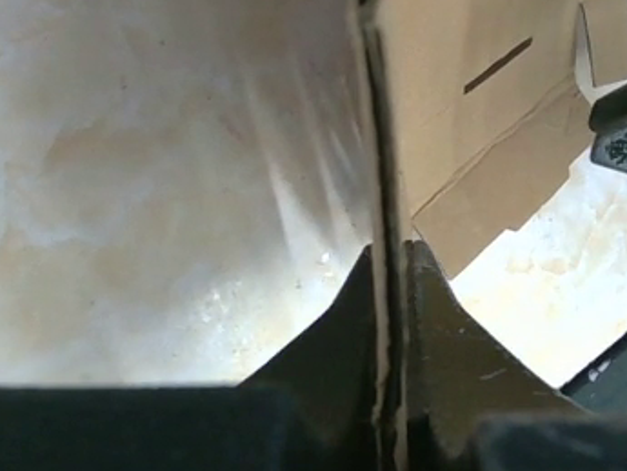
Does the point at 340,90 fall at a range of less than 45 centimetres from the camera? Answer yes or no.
yes
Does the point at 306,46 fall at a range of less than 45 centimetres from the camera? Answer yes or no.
yes
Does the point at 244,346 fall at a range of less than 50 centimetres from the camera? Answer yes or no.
yes
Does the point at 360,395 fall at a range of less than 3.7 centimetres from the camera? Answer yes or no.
no
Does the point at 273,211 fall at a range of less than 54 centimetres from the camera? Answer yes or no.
yes
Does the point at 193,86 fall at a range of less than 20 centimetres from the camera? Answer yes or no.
no
